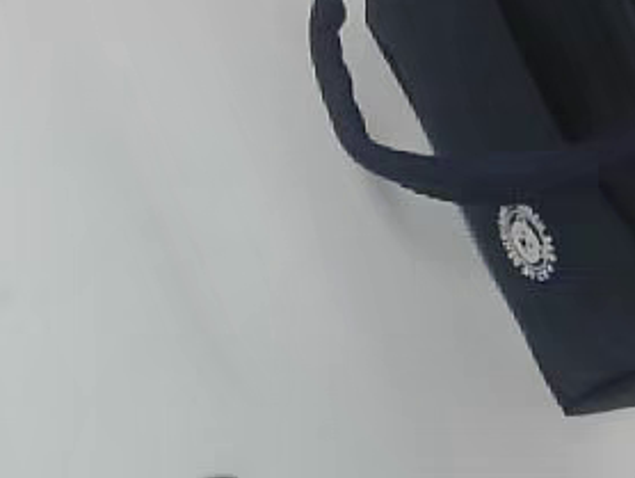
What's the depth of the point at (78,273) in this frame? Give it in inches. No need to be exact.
The camera depth at the point at (78,273) is 20 in.
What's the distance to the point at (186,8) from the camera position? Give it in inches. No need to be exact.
The point at (186,8) appears at a camera distance of 22 in.
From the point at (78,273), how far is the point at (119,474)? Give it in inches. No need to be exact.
Taking depth into account, the point at (78,273) and the point at (119,474) are 4 in apart.
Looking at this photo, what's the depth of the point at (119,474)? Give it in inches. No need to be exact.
The point at (119,474) has a depth from the camera of 19 in.
